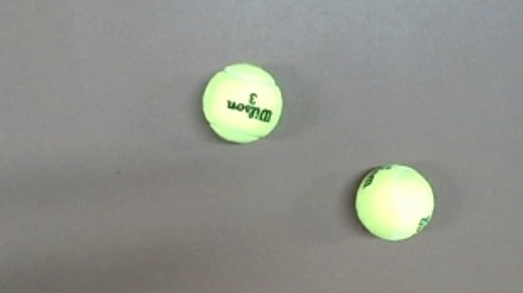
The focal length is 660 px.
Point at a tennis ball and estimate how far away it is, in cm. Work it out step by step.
Position in the image: (244, 100)
Edges: (224, 68), (259, 138)
Size in pixels = √((259 − 224)² + (138 − 68)²) = 78 px
True size ≈ 6.6 cm
Distance = focal length × true size ÷ size in pixels = 660 × 6.6 ÷ 78 = 55.8 cm
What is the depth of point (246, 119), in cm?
55.3
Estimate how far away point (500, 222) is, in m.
0.633
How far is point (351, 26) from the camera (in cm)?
60.4
